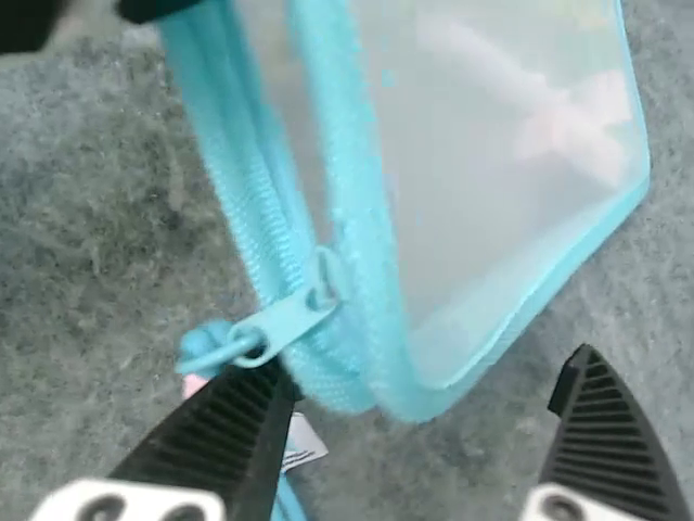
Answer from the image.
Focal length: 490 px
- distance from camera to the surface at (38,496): 16.5 cm
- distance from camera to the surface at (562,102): 23.3 cm
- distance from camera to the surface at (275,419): 10.4 cm
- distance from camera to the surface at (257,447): 9.2 cm
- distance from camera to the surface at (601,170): 23.6 cm
